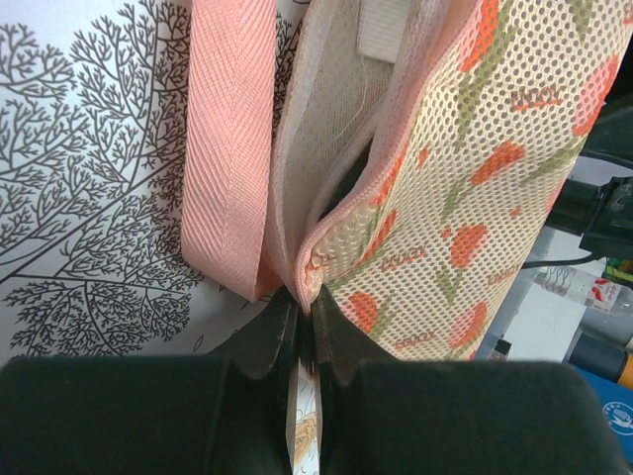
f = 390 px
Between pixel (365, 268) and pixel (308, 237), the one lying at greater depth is pixel (365, 268).
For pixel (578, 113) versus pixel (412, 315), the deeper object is pixel (412, 315).
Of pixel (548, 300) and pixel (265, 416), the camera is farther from pixel (548, 300).
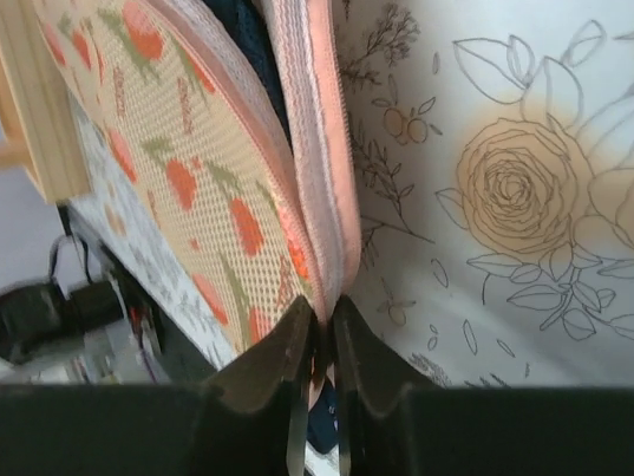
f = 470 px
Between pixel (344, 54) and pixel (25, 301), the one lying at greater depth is pixel (25, 301).
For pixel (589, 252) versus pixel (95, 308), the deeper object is pixel (95, 308).
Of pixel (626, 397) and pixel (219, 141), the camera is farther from pixel (219, 141).
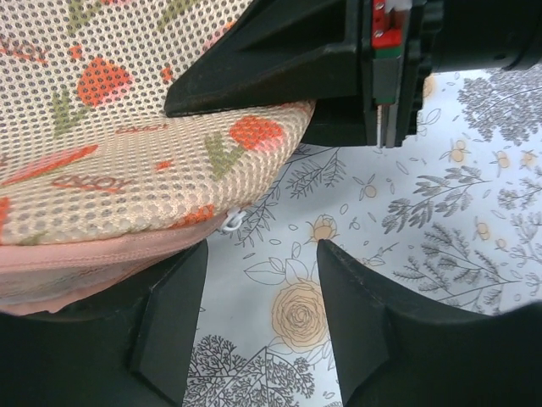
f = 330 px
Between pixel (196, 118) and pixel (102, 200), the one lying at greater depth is pixel (196, 118).
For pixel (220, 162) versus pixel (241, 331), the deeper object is pixel (241, 331).
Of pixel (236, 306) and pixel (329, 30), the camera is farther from pixel (236, 306).
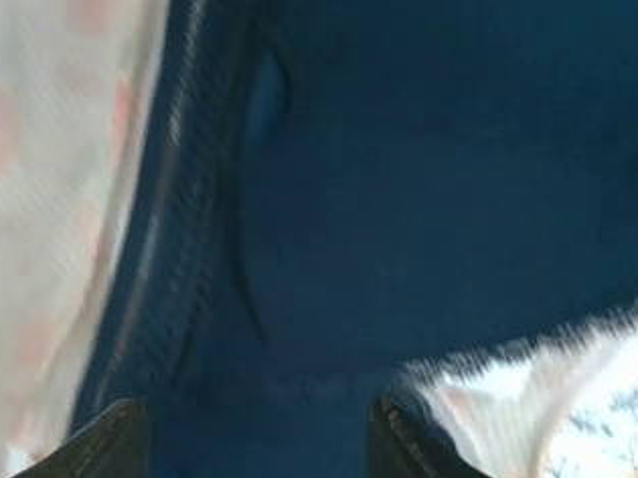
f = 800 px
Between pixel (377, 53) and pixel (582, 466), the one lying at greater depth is pixel (582, 466).
